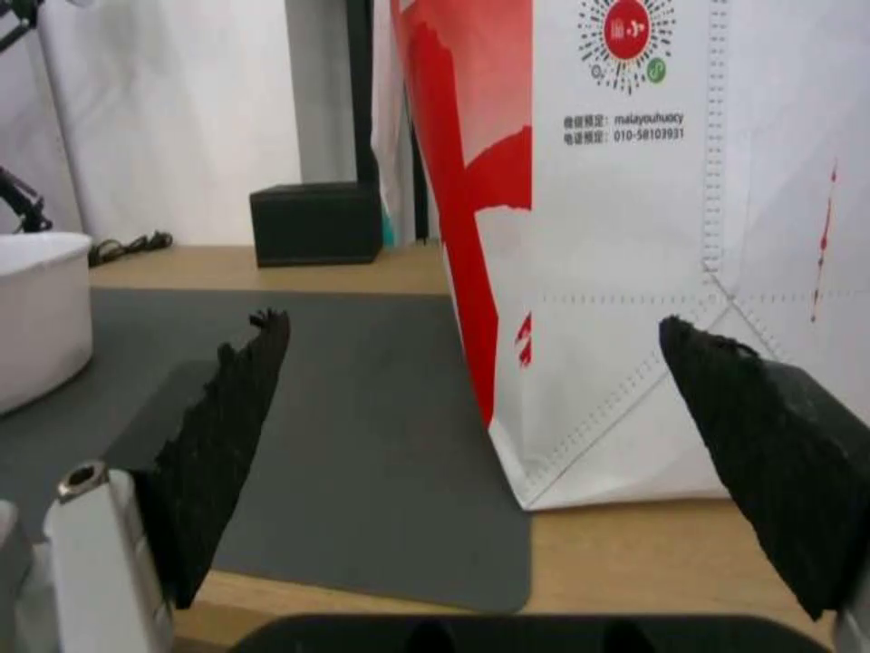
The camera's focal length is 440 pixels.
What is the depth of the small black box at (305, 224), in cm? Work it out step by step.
True span ≈ 21.1 cm
Edges: (253, 226), (380, 222)
Apparent span = √((380 − 253)² + (226 − 222)²) = 127 px
Distance = focal length × true span / apparent span = 440 × 21.1 / 127 = 73.1 cm
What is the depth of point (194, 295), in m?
0.639
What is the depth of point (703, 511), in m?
0.256
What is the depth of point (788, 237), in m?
0.216
